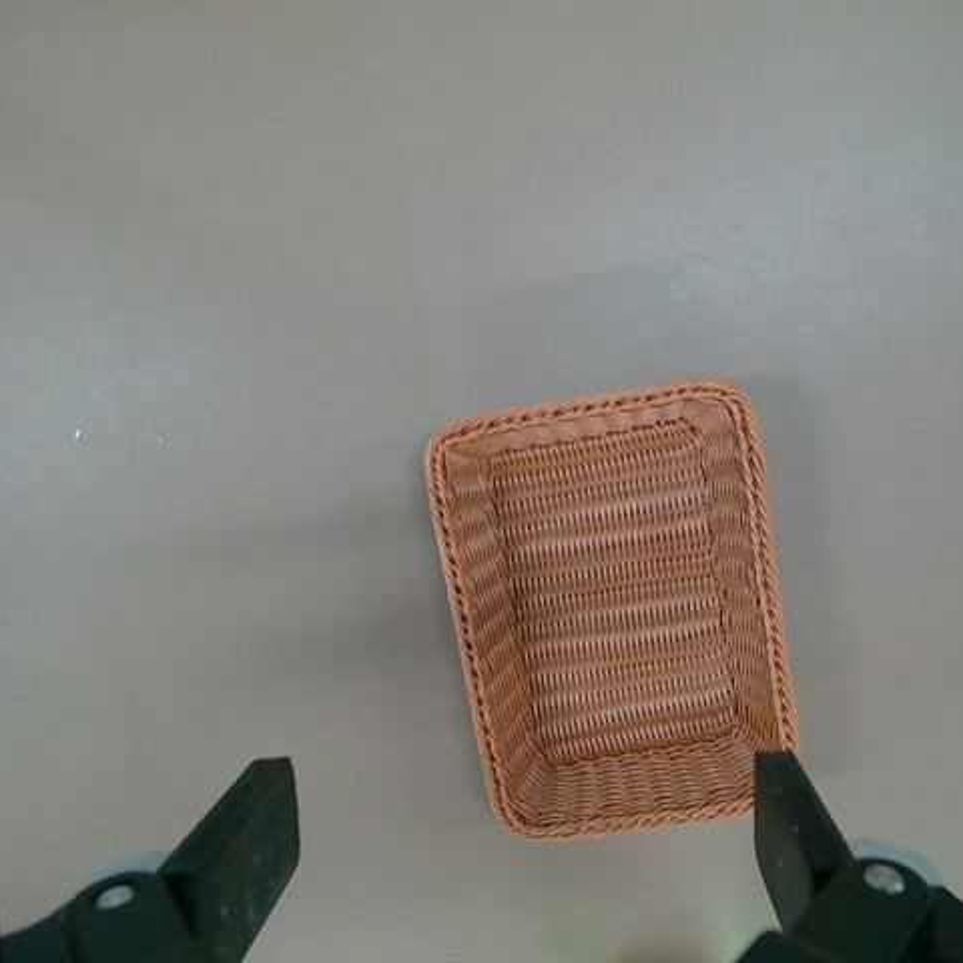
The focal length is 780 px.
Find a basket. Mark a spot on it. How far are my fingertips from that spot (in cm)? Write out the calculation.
Where the fingertips would meet: pixel (527, 767), depth ~ 16.4 cm
Basket: pixel (602, 522), depth ~ 63.1 cm
Ahead = object depth - fingertip depth = 63.1 - 16.4 = 46.7 cm
Right of the fingertips ~ 3.1 cm
Down from the fingertips ~ -2.9 cm
Total distance = sqrt(ahead**2 + right**2 + down**2) = sqrt(46.7**2 + 3.1**2 + (-2.9)**2) = 46.9 cm
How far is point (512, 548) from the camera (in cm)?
63.9
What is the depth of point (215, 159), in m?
0.608
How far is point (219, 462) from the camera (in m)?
0.647
